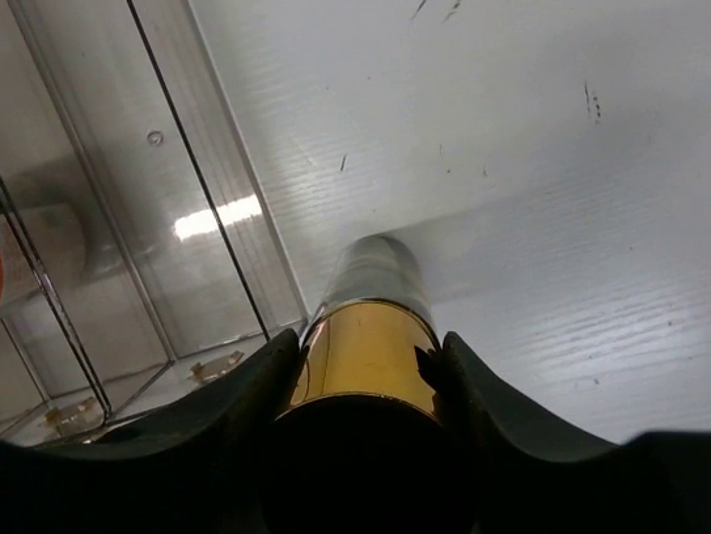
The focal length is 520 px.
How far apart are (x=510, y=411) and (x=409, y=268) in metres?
0.143

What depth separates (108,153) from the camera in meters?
0.260

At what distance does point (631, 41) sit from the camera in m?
0.221

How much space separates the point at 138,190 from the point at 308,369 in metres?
0.191

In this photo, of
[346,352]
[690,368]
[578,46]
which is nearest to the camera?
[346,352]

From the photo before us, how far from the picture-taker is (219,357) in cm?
27.4

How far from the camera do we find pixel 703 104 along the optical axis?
0.730ft

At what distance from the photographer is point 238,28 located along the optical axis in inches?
9.47

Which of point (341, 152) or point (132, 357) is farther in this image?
point (132, 357)

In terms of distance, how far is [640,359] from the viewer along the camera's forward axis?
252 millimetres

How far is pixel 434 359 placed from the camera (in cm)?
11.7

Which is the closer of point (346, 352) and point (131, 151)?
point (346, 352)

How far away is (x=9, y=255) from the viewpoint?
21.8cm

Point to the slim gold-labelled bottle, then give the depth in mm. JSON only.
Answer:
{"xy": [372, 272], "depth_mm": 188}

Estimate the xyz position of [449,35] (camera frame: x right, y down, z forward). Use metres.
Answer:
(0.043, -0.104, 0.230)

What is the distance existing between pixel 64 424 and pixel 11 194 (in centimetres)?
11.9

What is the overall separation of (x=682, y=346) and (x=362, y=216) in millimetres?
175

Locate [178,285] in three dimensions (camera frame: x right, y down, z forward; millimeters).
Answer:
(-91, 10, 271)
